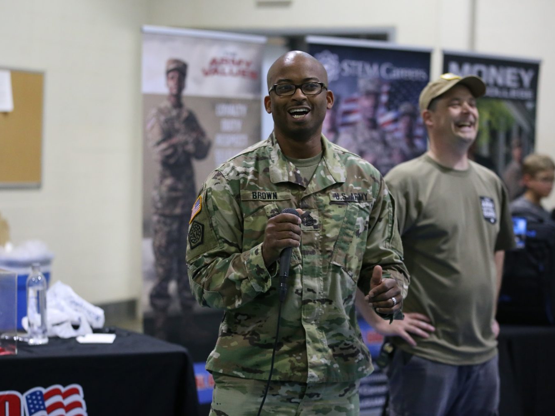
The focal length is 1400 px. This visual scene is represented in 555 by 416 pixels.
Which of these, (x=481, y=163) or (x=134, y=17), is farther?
(x=134, y=17)

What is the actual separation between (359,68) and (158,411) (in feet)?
11.7

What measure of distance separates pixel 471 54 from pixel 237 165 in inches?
215

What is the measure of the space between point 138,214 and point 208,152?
11.9 ft

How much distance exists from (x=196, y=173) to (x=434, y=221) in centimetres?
375

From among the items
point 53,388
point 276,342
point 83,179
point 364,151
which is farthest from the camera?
point 83,179

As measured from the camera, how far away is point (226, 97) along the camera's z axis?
8469 mm

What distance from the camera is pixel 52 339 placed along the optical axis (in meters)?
4.92

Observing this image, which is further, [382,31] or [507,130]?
[382,31]

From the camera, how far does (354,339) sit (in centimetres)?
327

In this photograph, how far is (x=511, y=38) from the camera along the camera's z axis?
36.0ft

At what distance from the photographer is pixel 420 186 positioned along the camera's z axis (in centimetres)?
478

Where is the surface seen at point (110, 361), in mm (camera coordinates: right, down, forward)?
(-551, 506, 4594)

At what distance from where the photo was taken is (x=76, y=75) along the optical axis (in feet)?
35.0

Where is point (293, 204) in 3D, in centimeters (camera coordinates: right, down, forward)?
(4, -1, 319)

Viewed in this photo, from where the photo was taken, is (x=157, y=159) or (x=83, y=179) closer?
(x=157, y=159)

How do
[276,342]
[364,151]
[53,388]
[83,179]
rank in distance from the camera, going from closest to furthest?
1. [276,342]
2. [53,388]
3. [364,151]
4. [83,179]

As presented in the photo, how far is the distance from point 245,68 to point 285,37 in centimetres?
293

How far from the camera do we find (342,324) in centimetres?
321

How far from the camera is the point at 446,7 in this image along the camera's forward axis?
10922mm

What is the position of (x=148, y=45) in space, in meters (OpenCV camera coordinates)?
(-0.73, -0.93, 7.93)

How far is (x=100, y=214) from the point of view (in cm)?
1128

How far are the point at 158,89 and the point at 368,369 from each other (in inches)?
194
